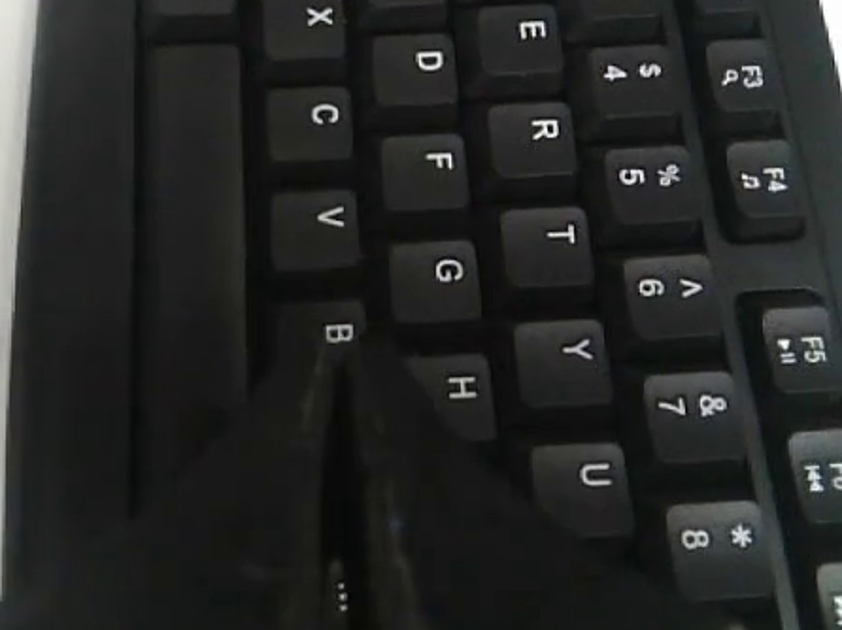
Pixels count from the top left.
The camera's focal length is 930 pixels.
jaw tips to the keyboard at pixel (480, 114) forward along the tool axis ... 5 centimetres.
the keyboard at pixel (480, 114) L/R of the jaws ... Right.
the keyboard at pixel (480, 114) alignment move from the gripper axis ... Right by 3 centimetres / up by 3 centimetres.
